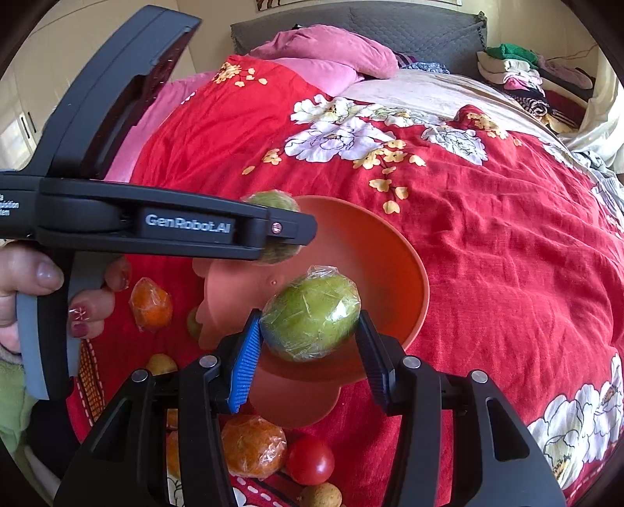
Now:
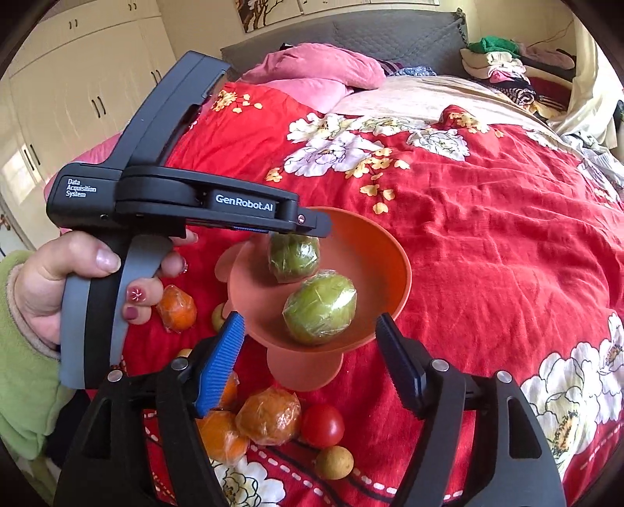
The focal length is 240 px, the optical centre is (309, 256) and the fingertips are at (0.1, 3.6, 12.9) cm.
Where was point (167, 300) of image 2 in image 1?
[140, 297]
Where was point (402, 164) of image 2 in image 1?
[418, 160]
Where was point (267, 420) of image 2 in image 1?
[248, 455]
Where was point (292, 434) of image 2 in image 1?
[275, 469]
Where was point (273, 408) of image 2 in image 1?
[255, 443]
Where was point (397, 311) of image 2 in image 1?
[411, 336]
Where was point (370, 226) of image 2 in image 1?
[380, 224]
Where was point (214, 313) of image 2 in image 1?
[189, 315]
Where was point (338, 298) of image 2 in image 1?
[333, 310]
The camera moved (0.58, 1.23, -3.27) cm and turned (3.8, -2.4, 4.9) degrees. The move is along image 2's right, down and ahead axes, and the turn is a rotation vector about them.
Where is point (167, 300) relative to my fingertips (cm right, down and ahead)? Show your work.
Match in image 1: (140, 297)
Lens distortion: too large to triangulate
Depth by eye: about 18.5 cm
Right of the camera: about -12.6 cm
Down from the camera: about 3.9 cm
Offset = (right, down, depth) - fingertips = (-12.6, 3.9, 18.5) - (0.1, 3.6, 12.9) = (-12.7, 0.3, 5.6) cm
Would closing now pinch that exact spot? no
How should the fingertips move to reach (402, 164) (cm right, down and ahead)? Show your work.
Match in image 1: (418, 160)
Lens distortion: too large to triangulate
Depth by eye: about 26.1 cm
Right of the camera: about 11.4 cm
Down from the camera: about -11.2 cm
Offset = (right, down, depth) - fingertips = (11.4, -11.2, 26.1) - (0.1, 3.6, 12.9) = (11.3, -14.8, 13.2) cm
Would closing now pinch that exact spot? no
